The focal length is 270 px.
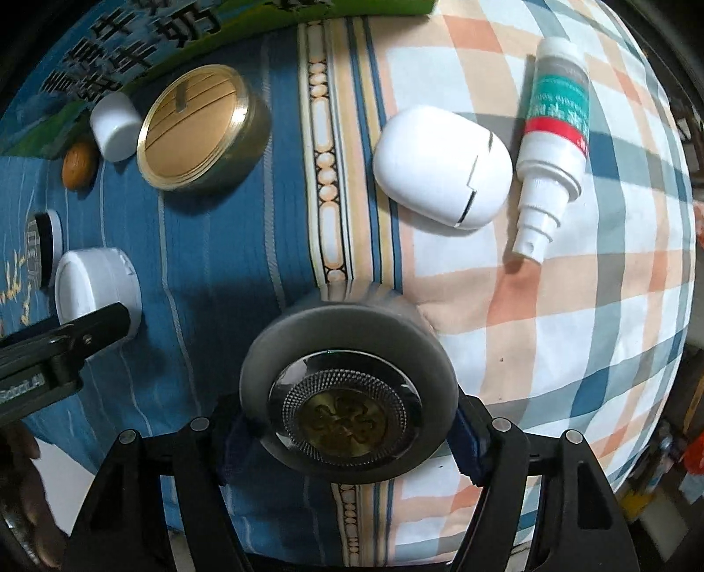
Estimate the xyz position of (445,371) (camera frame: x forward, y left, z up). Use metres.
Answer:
(0.073, -0.028, -0.021)

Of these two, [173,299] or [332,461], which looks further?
[173,299]

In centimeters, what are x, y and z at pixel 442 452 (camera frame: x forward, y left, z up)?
(13.2, -5.4, -8.9)

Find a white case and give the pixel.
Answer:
(440,165)

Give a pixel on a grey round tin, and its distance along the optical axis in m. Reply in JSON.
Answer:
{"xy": [347, 352], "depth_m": 0.071}

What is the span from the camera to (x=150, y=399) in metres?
0.144

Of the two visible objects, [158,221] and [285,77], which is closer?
[285,77]

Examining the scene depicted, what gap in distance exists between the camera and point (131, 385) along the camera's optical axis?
0.475ft

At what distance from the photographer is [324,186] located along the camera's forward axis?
11.1 cm

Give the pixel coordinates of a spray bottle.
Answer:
(554, 128)

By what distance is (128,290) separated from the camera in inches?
4.92

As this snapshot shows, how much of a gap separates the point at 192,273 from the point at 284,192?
0.210ft

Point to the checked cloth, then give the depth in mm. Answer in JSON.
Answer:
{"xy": [572, 308], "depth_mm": 109}

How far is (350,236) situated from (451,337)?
0.213 feet

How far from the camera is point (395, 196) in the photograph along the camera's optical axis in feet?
0.337

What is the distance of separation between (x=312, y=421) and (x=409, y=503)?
129mm

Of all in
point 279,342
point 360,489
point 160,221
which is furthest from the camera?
point 360,489

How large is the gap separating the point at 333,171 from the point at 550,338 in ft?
0.449

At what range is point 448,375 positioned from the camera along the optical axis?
0.073 meters

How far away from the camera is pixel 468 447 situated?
6.8 cm

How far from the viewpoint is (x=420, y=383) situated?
0.237 ft
